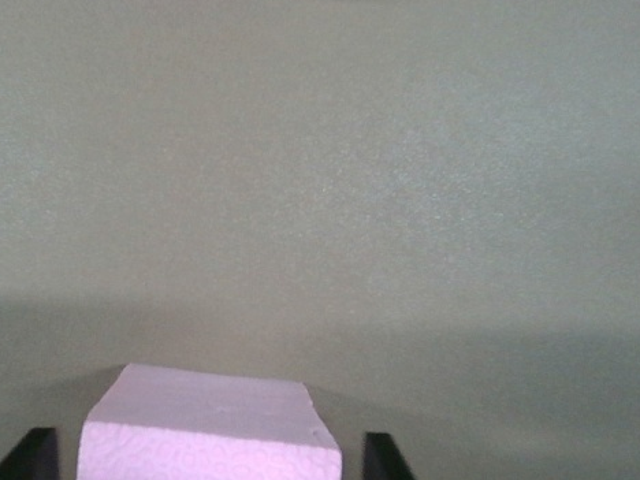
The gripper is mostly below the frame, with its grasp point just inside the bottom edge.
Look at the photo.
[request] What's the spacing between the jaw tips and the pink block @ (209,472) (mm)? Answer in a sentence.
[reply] The straight-line distance between the gripper tips and the pink block @ (209,472) is 54mm.
